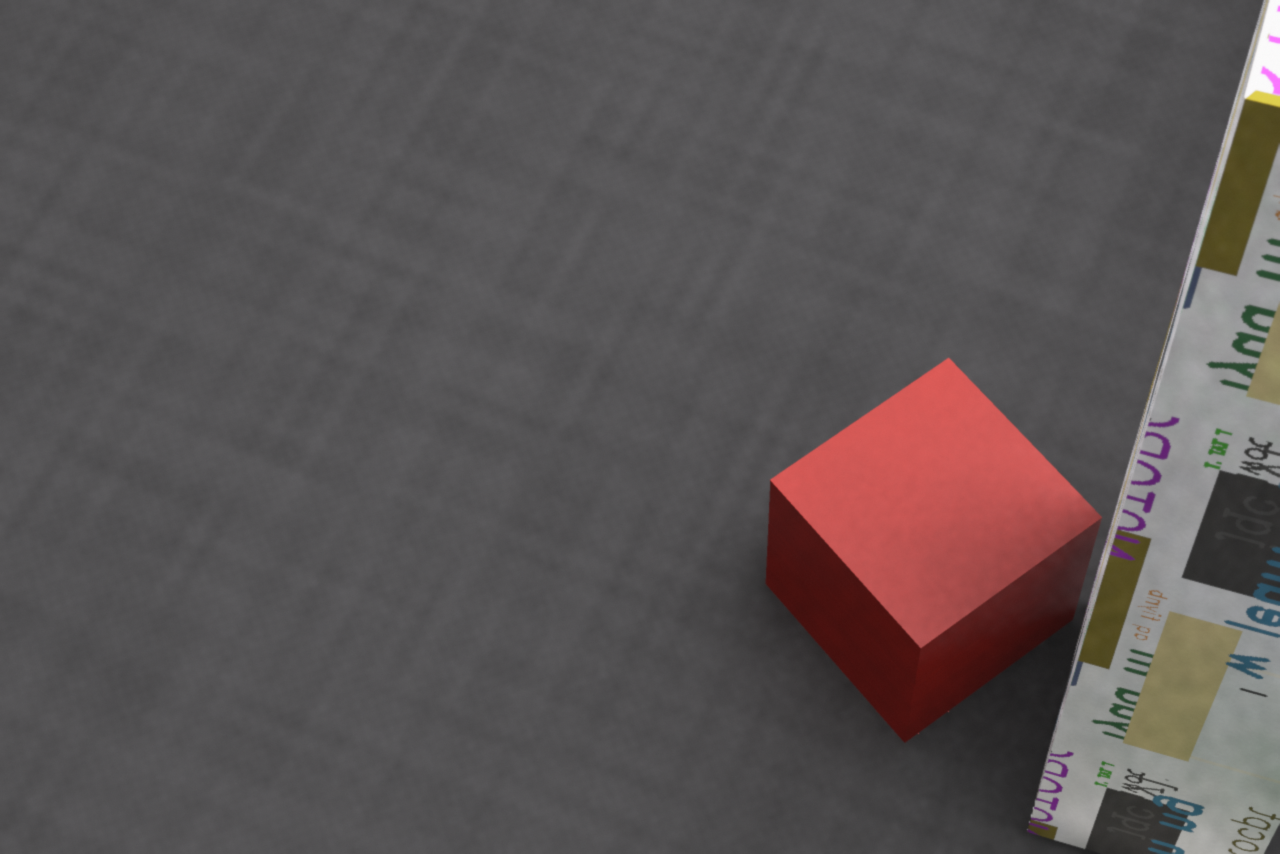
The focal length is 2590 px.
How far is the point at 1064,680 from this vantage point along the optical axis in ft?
1.491

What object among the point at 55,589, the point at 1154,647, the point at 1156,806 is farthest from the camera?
the point at 55,589

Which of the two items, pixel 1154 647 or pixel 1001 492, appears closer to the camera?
pixel 1154 647

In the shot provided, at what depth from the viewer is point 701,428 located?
48.2 cm

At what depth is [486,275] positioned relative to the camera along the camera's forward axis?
49.9cm

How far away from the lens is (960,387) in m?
0.440

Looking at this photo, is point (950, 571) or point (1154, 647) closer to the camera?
point (1154, 647)

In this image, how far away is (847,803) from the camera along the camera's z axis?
0.444m

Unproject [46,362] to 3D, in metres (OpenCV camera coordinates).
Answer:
(-0.113, -0.012, 0.492)

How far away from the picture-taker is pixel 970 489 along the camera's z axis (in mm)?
430

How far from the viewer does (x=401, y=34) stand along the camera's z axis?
0.529m

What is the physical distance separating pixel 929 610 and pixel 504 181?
14.1 cm

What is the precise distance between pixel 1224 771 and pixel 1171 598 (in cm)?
5.2

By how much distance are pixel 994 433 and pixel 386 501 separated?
11.4 centimetres

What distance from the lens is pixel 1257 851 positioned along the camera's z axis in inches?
16.35

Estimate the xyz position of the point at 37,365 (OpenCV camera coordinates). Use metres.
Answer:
(-0.114, -0.012, 0.492)

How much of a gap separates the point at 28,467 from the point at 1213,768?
22.3 centimetres

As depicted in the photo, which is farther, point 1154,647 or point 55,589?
point 55,589

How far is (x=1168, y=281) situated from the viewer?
495 millimetres

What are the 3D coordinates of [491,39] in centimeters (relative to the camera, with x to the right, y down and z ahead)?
(-3.0, -7.9, 52.8)

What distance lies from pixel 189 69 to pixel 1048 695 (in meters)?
0.214

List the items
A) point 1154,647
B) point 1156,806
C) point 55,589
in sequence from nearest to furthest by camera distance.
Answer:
point 1154,647 < point 1156,806 < point 55,589
